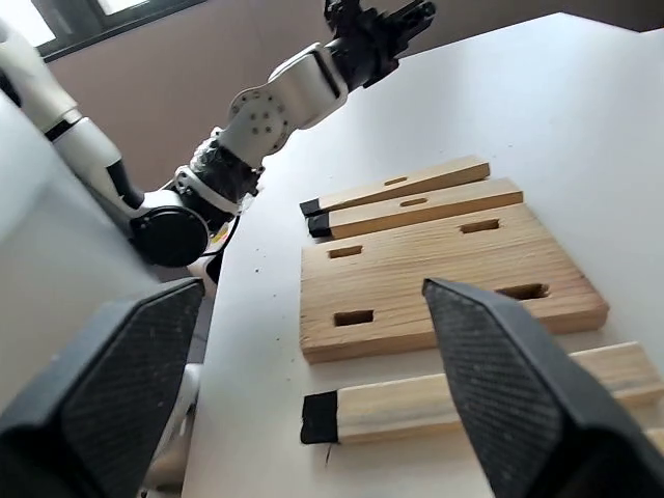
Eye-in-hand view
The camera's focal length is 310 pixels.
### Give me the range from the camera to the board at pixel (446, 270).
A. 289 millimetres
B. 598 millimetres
A

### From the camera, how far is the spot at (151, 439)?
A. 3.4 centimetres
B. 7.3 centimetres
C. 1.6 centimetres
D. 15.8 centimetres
B

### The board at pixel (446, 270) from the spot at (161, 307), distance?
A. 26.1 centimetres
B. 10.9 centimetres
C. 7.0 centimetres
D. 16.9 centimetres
A

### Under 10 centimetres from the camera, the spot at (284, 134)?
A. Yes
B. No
B

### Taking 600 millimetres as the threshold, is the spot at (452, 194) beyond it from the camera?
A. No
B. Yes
A

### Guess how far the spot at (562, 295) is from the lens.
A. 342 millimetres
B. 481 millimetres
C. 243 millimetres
C

